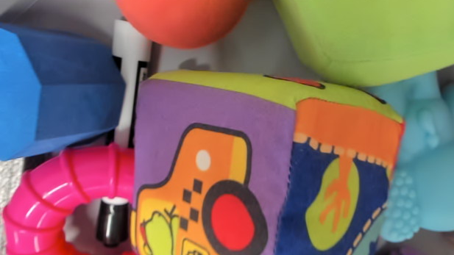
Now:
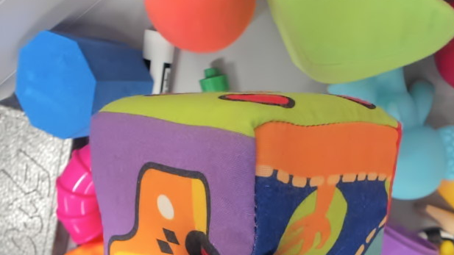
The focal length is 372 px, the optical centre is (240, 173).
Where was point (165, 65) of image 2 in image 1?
[140, 63]
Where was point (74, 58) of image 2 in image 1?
[14, 55]
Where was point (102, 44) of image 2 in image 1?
[56, 37]
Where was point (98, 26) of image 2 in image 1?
[58, 16]
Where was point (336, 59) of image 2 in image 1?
[364, 56]
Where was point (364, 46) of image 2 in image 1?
[404, 38]
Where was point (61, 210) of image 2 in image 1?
[10, 246]
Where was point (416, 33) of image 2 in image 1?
out of view
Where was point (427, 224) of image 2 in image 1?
out of view
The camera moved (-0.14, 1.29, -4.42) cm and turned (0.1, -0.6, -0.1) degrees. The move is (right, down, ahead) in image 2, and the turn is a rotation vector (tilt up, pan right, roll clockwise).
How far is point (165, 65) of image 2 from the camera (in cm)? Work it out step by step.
In image 1: (140, 63)
Lens distortion: small
Without the rotation = (140, 63) rotated by (-0.1, 0.6, 0.1) degrees = (144, 64)
Shift in x = 144 − 165 = -21 px
Pixels from centre = 144 − 240 = -96 px
Depth = (focal length × move right − pixels from centre × move ahead) ÷ shift = (372 × (-0.14) − (-96) × (-4.42)) ÷ (-21) = (-52.08 − 424.32) ÷ (-21) = -476.4 ÷ (-21) = 22.7 cm
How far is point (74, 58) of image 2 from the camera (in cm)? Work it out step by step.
In image 1: (14, 55)
Lens distortion: small
Without the rotation = (14, 55) rotated by (-0.1, 0.6, 0.1) degrees = (20, 56)
Shift in x = 20 − 74 = -54 px
Pixels from centre = 20 − 240 = -220 px
Depth = (focal length × move right − pixels from centre × move ahead) ÷ shift = (372 × (-0.14) − (-220) × (-4.42)) ÷ (-54) = (-52.08 − 972.4) ÷ (-54) = -1024.48 ÷ (-54) = 19.0 cm
